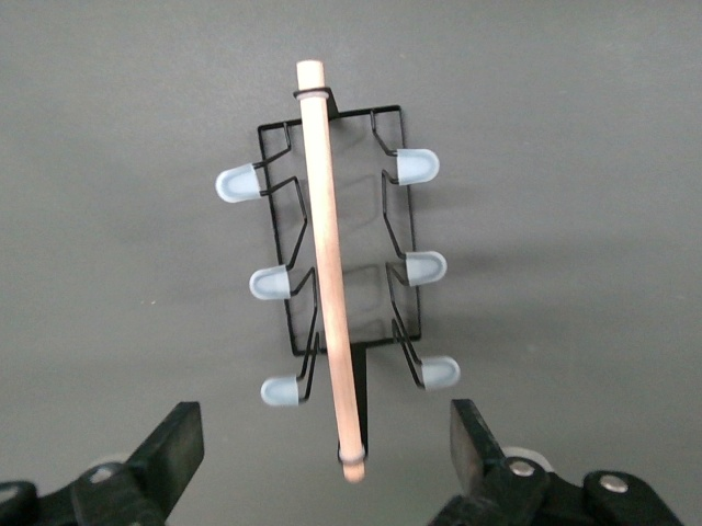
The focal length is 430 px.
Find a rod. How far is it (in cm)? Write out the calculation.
Pixel: (328, 274)
Endpoints: (309, 61), (352, 483)
Size in pixels = √((352 - 309)² + (483 - 61)²) = 424 px
Real size ≈ 25.3 cm
Depth = focal length × real size / size in pixels = 430 × 25.3 / 424 = 25.7 cm
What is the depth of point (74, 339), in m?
0.43
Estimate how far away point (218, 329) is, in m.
0.43
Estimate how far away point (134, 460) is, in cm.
11.6
